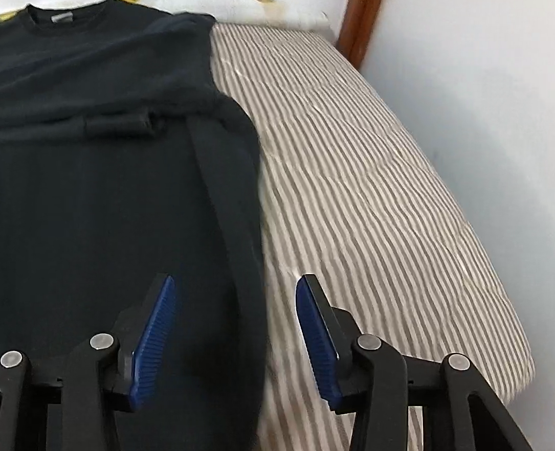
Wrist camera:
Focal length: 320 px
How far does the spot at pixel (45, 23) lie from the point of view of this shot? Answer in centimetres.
32.6

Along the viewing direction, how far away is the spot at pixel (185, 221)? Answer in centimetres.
20.0

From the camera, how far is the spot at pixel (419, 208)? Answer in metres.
0.277

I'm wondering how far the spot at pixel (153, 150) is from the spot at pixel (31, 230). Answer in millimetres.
110

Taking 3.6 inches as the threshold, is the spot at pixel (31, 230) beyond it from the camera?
Yes.

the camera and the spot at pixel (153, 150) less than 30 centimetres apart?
Yes.

